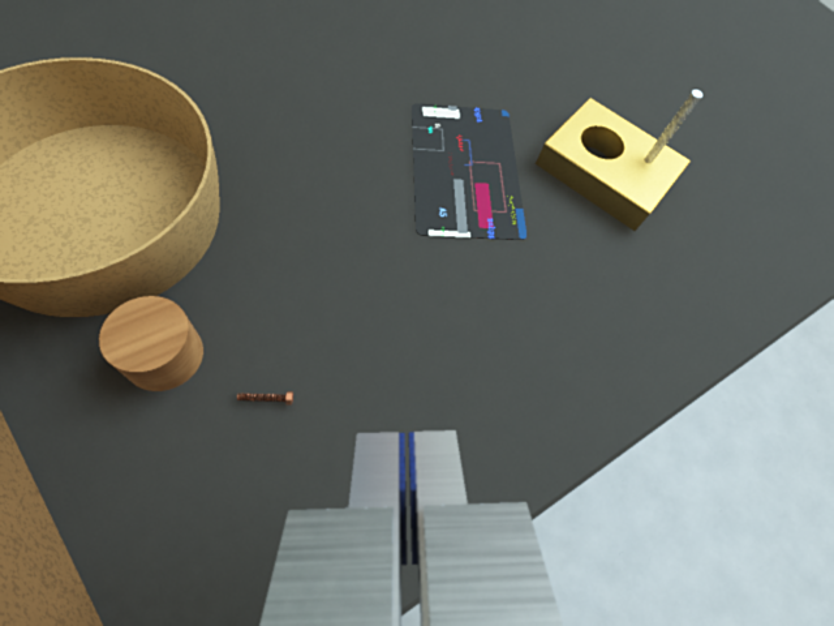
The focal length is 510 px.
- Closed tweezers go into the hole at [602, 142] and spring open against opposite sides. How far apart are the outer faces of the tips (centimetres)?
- 2 cm
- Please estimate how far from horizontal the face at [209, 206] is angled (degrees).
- 83°
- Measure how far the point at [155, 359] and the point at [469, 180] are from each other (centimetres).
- 16 cm
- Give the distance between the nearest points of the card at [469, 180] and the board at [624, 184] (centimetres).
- 1 cm
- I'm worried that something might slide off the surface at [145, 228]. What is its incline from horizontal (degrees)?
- 0°
